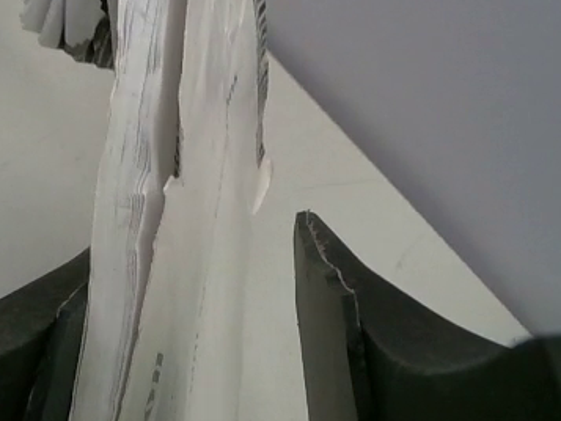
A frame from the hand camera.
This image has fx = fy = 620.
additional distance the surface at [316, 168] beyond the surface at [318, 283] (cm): 51.8
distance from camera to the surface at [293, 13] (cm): 64.4
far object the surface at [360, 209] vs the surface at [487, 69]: surface at [360, 209]
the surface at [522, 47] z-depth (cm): 50.6
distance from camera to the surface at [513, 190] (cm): 57.8
